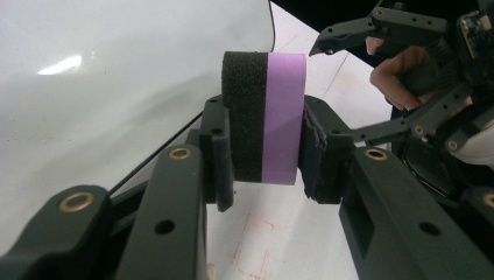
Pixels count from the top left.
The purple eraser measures fifteen millimetres across.
